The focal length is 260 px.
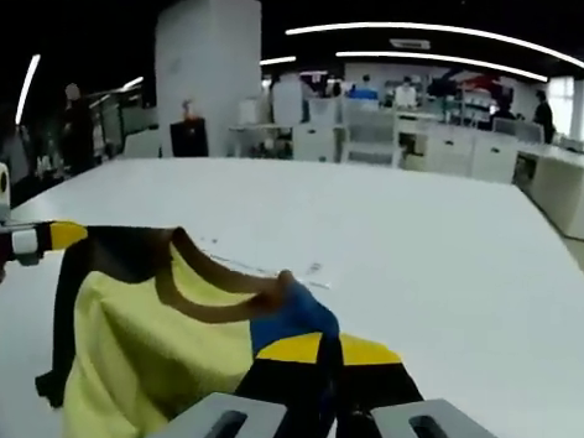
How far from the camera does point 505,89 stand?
10.181 ft

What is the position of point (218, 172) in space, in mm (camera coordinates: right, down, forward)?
(-265, -163, 907)

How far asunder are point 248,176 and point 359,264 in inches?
21.99

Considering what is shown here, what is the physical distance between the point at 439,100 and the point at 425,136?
12.337 feet

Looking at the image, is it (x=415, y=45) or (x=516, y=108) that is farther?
(x=415, y=45)

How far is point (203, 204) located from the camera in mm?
643

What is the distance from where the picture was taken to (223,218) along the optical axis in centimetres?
56.2

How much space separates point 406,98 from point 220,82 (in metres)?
4.077

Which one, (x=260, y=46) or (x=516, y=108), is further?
(x=516, y=108)

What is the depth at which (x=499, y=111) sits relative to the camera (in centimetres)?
309.5

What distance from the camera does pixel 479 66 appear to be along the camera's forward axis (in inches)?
161.57

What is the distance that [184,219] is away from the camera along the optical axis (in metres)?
0.567

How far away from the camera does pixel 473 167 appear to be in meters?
1.694

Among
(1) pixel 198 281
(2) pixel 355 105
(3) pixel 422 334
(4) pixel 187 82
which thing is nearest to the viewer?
(1) pixel 198 281

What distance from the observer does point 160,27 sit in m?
2.365

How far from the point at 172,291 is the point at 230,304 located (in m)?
0.061

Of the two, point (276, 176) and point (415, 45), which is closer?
point (276, 176)

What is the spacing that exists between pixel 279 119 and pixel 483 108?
14.151 feet

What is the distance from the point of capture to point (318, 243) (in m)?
0.447

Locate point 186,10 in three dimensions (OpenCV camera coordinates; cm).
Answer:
(-132.3, -237.5, 215.5)

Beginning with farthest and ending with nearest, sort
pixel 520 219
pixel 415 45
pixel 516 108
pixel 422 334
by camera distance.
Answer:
1. pixel 415 45
2. pixel 516 108
3. pixel 520 219
4. pixel 422 334

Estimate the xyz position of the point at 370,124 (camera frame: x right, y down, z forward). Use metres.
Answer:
(0.638, -0.785, 2.006)

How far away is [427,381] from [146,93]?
3895 millimetres
